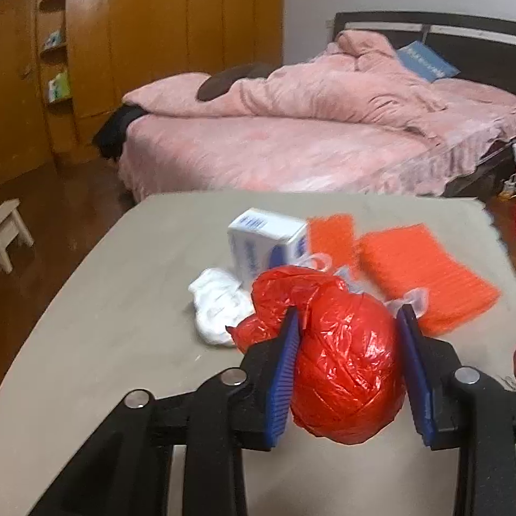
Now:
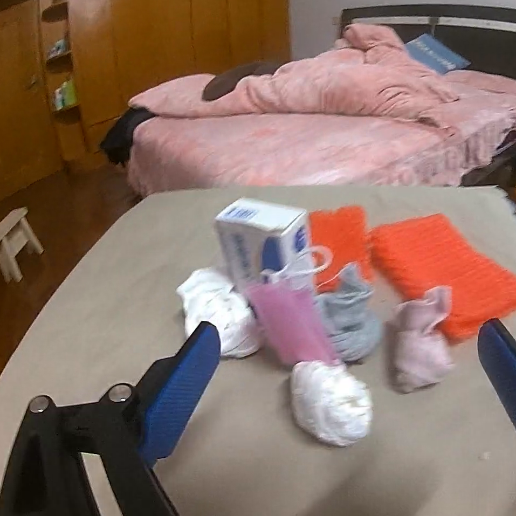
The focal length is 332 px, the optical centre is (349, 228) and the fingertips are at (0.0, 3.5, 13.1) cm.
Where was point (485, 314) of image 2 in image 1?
[457, 313]
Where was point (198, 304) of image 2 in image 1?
[209, 300]
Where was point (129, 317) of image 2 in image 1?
[141, 310]
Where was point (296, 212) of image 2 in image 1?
[299, 223]
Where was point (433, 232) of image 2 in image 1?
[415, 240]
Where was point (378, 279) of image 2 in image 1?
[365, 280]
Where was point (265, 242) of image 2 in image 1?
[273, 249]
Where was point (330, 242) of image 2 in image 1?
[322, 247]
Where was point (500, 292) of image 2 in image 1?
[472, 295]
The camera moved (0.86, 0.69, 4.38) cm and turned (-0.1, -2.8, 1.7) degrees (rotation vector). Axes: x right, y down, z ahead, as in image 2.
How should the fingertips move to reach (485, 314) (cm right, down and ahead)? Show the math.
Match in image 1: (457, 313)
Lens distortion: too large to triangulate
Estimated depth ≈ 24.1 cm
Right of the camera ≈ 10.8 cm
Down from the camera ≈ 6.8 cm
From the fingertips = (right, down, depth) - fingertips = (10.8, 6.8, 24.1) - (0.0, 3.5, 13.1) = (10.8, 3.3, 11.0) cm
Between the fingers? no
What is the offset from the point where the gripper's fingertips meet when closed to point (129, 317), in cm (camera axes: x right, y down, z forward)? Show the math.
Match in image 1: (141, 310)
Lens distortion: too large to triangulate
Estimated depth ≈ 26.2 cm
Right of the camera ≈ -21.4 cm
Down from the camera ≈ 8.7 cm
From the fingertips = (right, down, depth) - fingertips = (-21.4, 8.7, 26.2) - (0.0, 3.5, 13.1) = (-21.4, 5.2, 13.1) cm
Between the fingers? no
